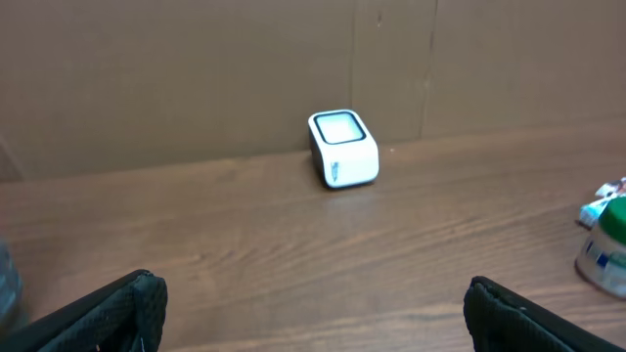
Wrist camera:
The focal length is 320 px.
The along-axis distance from the fingertips to the green-lidded jar near 601,260 works out to 0.178 metres.
Compared with the fingertips, the green-lidded jar near 601,260 sits off to the side by 0.290 metres to the right.
